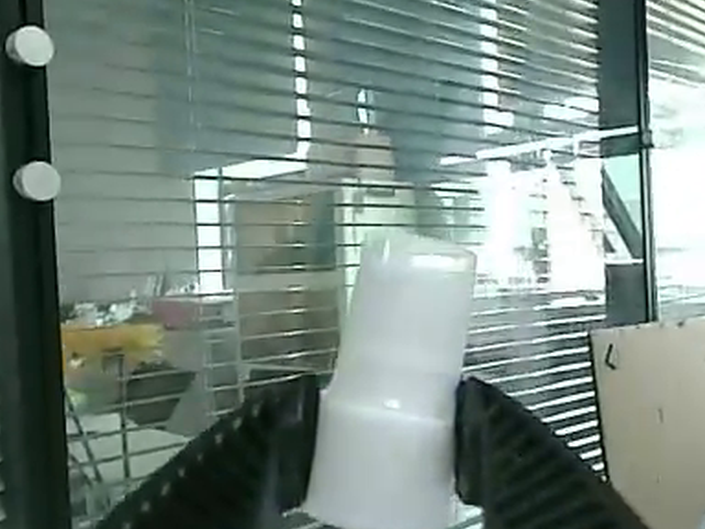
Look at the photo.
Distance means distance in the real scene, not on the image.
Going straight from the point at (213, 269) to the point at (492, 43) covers 0.578 m.
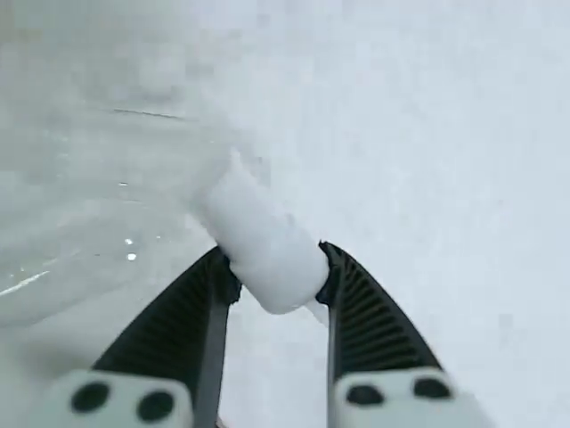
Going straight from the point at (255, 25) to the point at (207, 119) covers 0.053 m.
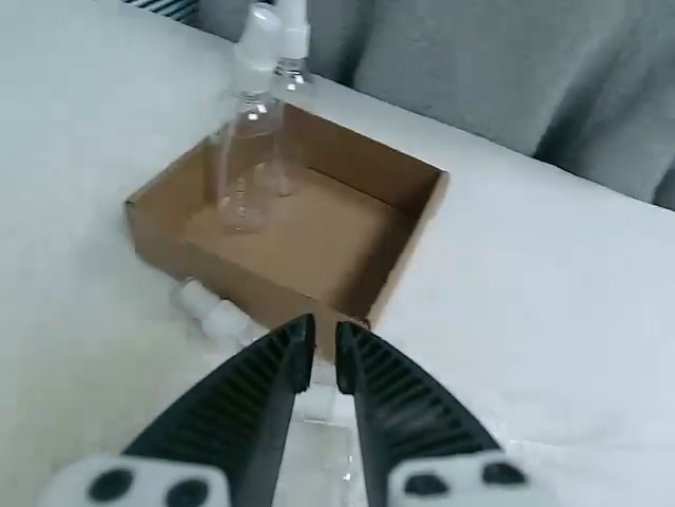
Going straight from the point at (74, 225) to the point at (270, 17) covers 0.185 m.
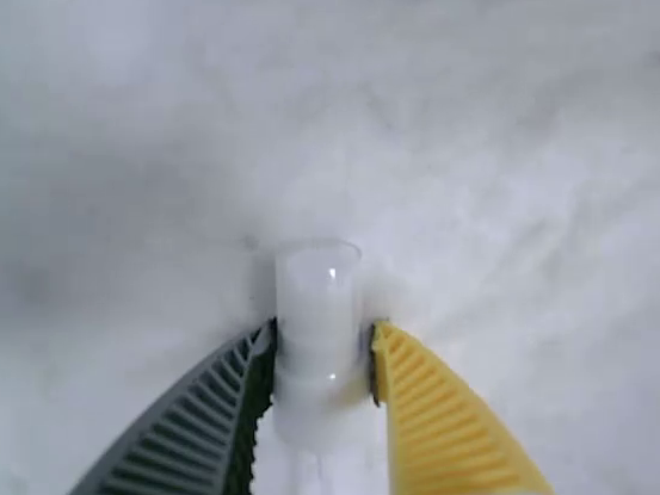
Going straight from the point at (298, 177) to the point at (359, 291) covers 0.029 m.
